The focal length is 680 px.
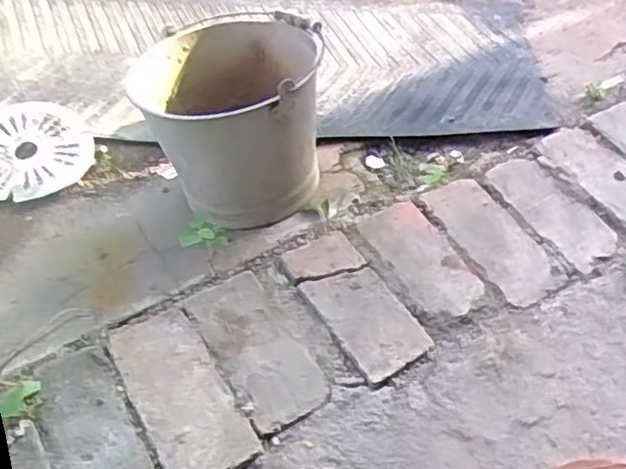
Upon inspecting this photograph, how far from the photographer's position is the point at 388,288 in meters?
0.962

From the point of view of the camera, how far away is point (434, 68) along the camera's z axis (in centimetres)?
139.1

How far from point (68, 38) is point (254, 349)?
0.955m

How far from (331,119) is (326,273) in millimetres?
425

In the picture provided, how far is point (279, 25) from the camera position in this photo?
1113 millimetres

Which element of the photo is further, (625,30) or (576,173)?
(625,30)

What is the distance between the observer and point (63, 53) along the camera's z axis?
146.5cm

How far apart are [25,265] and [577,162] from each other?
911 millimetres

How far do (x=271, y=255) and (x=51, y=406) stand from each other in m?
0.375

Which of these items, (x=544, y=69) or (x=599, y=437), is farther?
(x=544, y=69)

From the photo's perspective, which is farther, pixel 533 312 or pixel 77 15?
pixel 77 15

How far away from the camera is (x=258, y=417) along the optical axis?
33.09 inches

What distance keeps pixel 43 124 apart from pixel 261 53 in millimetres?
450

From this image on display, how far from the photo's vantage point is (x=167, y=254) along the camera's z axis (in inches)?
41.74

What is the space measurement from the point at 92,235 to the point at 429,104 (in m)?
0.661

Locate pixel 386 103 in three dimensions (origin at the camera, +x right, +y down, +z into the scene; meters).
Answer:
(0.143, -0.257, 1.315)

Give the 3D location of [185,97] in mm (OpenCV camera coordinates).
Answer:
(-224, -242, 1188)

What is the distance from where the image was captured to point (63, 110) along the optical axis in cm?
131.8

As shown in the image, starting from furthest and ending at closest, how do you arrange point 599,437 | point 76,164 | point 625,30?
point 625,30 > point 76,164 > point 599,437

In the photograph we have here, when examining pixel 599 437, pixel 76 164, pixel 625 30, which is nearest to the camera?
pixel 599 437

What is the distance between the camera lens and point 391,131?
1252 millimetres

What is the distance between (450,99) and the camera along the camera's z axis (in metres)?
1.294

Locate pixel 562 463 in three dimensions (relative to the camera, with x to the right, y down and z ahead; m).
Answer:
(0.301, 0.276, 0.813)
